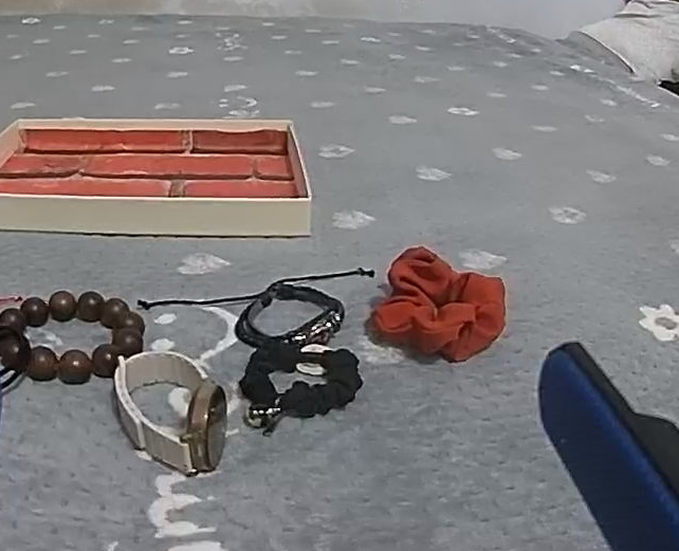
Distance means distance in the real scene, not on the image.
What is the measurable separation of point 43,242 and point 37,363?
194mm

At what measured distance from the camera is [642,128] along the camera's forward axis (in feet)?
3.11

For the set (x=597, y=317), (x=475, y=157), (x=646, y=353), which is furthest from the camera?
(x=475, y=157)

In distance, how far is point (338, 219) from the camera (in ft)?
1.91

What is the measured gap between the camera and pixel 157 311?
0.43 m

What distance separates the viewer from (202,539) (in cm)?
26.6

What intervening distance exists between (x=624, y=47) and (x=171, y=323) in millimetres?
1597

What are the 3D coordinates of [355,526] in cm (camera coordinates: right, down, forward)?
(1.0, 11.6, 28.4)

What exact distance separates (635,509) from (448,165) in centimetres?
67.4

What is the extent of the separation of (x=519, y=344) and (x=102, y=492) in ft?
0.89

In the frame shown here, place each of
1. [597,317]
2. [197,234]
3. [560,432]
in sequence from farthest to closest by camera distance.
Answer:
1. [197,234]
2. [597,317]
3. [560,432]

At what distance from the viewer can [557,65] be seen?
1353 mm

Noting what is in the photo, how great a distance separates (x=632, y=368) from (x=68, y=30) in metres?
1.47

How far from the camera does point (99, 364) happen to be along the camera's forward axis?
1.146 ft

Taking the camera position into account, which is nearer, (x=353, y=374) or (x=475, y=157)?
(x=353, y=374)

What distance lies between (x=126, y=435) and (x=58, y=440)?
35mm

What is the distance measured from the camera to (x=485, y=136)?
33.07 inches

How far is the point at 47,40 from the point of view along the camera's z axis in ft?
4.20

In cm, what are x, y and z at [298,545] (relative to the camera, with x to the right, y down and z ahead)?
(-1.5, 12.0, 27.1)

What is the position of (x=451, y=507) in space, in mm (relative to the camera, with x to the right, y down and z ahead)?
(55, 113, 299)

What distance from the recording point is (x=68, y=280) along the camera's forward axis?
45.0 cm

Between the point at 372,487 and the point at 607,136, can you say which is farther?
the point at 607,136

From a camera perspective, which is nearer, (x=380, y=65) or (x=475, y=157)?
(x=475, y=157)
